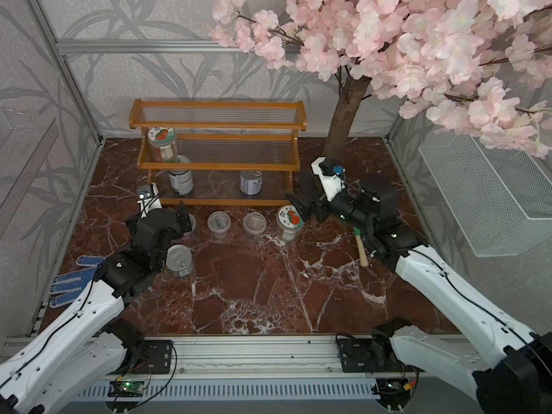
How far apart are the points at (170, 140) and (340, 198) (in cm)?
49.2
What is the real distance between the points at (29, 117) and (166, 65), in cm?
43.5
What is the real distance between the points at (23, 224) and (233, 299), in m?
0.61
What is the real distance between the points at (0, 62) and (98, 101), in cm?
38.0
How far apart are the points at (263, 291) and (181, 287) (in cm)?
22.7
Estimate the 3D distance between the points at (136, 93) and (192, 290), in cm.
70.4
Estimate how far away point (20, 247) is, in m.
0.84
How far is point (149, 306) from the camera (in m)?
0.83
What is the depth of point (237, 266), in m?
0.90
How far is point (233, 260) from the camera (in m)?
0.92
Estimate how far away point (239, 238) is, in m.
0.95
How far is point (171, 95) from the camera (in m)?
1.13
